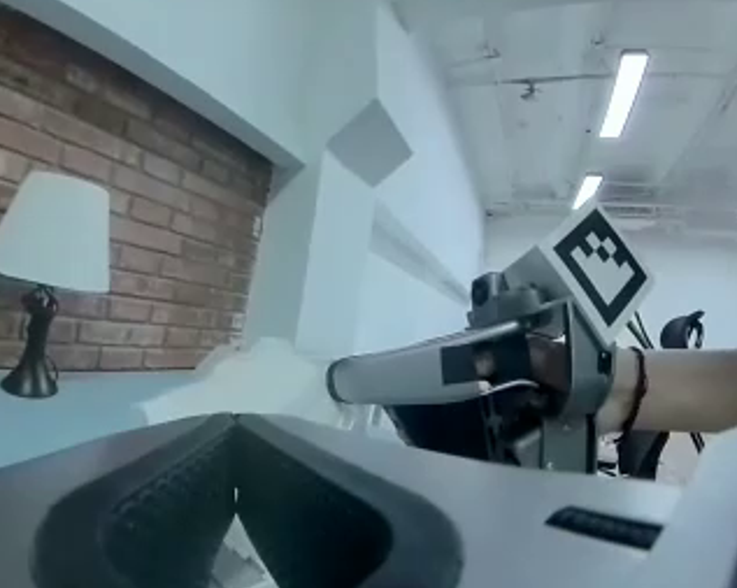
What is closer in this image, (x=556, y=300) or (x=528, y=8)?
(x=556, y=300)

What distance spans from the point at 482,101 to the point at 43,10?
11.851 ft

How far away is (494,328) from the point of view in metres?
0.193

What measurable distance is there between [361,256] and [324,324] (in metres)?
0.324

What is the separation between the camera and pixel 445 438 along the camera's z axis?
21.5 centimetres

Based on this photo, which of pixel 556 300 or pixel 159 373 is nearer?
pixel 556 300

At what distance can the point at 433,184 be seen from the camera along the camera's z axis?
2.546m

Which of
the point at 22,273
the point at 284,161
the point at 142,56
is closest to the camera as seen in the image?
the point at 22,273

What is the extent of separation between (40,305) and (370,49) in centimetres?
112.9

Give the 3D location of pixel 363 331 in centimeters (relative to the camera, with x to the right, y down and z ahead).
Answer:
(-2.3, 21.5, 209.0)

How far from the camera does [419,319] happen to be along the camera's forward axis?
124.20 inches

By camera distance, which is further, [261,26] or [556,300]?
[261,26]

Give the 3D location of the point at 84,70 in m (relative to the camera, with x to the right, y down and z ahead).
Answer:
(-0.535, -0.451, 0.452)

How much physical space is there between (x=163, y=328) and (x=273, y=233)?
0.448 m

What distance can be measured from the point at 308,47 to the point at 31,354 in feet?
3.797

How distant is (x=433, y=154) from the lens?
2530 mm

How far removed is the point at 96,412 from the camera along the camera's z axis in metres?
0.435

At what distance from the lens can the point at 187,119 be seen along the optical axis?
72.2 cm

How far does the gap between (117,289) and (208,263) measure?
0.278 metres

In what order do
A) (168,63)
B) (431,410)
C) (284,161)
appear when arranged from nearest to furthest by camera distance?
(431,410)
(168,63)
(284,161)

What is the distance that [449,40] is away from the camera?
8.022ft

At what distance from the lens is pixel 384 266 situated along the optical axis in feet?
7.492

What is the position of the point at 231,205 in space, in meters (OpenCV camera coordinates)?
(-0.379, -0.250, 0.917)
